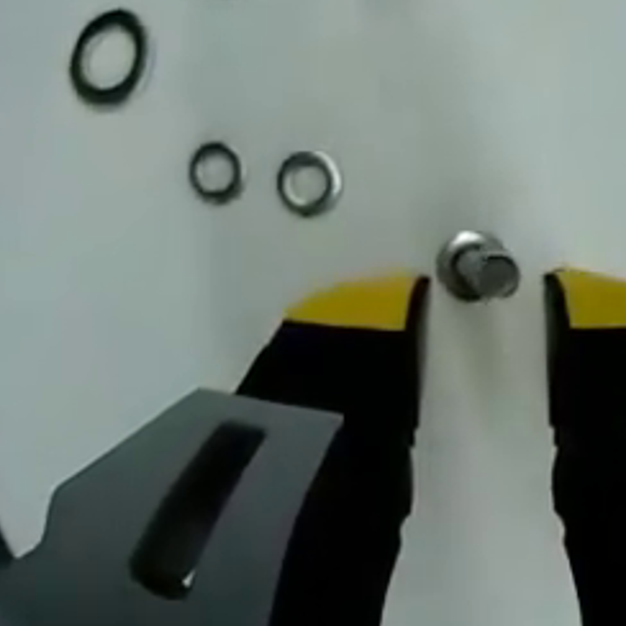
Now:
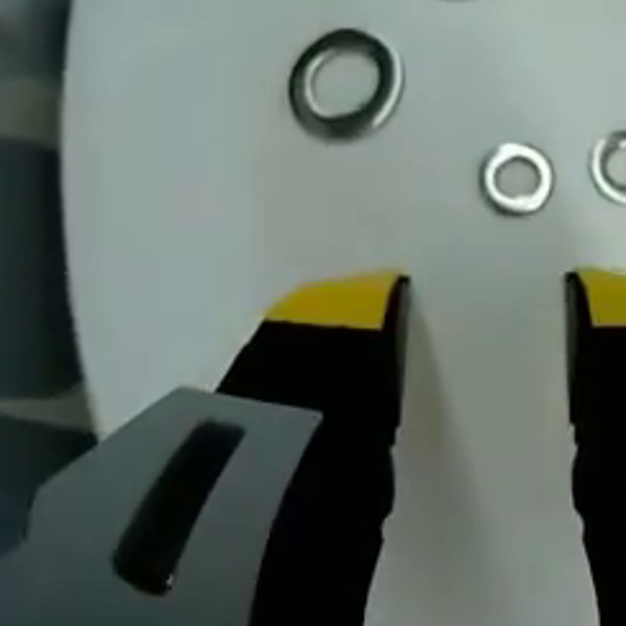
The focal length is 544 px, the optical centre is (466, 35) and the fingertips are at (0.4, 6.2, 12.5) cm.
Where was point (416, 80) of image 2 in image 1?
[165, 65]
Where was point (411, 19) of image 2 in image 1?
[174, 5]
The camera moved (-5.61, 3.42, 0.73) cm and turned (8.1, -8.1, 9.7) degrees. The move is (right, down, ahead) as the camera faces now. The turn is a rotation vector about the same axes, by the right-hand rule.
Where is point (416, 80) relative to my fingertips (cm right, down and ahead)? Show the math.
Match in image 1: (165, 65)
Lens distortion: too large to triangulate
Estimated depth ≈ 15.8 cm
Right of the camera = (x - centre x) · depth / focal length = (416 - 466) · 15.8 / 544 = -1.5 cm
Down from the camera = (y - centre y) · depth / focal length = (80 - 35) · 15.8 / 544 = 1.3 cm
Offset = (right, down, depth) - fingertips = (-1.5, 1.3, 15.8) - (0.4, 6.2, 12.5) = (-1.9, -4.9, 3.3) cm
Between the fingers? no
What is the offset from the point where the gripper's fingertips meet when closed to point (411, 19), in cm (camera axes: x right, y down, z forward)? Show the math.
Match in image 1: (174, 5)
Lens distortion: too large to triangulate
Estimated depth ≈ 16.9 cm
Right of the camera = (x - centre x) · depth / focal length = (411 - 466) · 16.9 / 544 = -1.7 cm
Down from the camera = (y - centre y) · depth / focal length = (19 - 35) · 16.9 / 544 = -0.5 cm
Offset = (right, down, depth) - fingertips = (-1.7, -0.5, 16.9) - (0.4, 6.2, 12.5) = (-2.1, -6.7, 4.4) cm
Between the fingers? no
